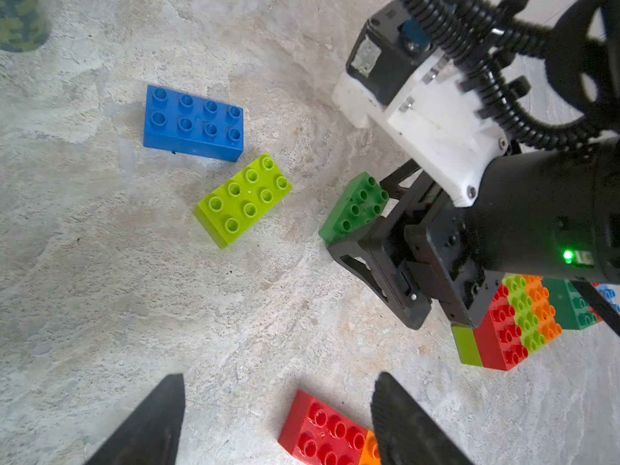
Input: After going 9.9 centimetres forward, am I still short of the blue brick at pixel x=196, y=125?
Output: Yep.
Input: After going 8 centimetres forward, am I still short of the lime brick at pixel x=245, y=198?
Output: Yep.
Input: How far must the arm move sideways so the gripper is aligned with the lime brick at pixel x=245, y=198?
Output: Left 2.2 centimetres.
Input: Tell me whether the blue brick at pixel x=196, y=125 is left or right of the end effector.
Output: Left.
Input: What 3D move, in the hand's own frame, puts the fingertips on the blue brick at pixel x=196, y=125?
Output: Left 5.3 centimetres, up 5.2 centimetres and forward 13.0 centimetres.
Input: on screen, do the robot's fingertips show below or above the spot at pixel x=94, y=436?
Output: Above.
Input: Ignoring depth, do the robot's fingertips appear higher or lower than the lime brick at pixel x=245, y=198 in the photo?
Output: Lower.
